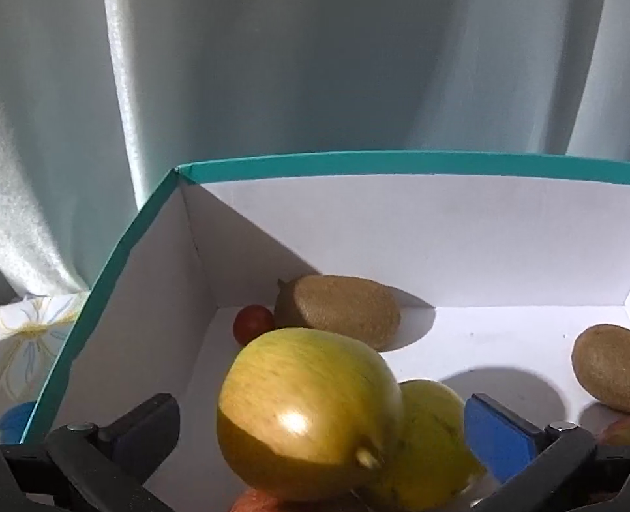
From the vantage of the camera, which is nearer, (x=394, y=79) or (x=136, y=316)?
(x=136, y=316)

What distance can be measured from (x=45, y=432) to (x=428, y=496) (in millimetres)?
139

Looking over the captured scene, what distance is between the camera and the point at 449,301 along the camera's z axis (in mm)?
296

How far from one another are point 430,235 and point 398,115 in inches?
4.34

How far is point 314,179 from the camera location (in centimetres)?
25.0

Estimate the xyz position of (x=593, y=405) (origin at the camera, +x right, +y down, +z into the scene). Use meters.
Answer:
(0.155, 0.081, 0.231)

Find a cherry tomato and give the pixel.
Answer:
[253, 323]

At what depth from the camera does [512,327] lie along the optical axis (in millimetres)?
282

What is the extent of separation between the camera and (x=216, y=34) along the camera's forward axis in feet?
0.817

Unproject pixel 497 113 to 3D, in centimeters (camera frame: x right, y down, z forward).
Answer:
(13.8, -10.9, 34.1)

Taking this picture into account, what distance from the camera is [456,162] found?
23.6 centimetres

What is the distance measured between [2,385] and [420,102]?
35.4cm

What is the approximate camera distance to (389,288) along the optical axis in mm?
294

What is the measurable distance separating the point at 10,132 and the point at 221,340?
18.5 centimetres

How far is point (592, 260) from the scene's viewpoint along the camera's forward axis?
0.861 ft

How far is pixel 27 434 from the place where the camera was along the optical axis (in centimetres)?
13.1

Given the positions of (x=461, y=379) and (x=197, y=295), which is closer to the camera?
(x=461, y=379)

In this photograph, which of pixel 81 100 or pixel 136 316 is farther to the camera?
pixel 81 100
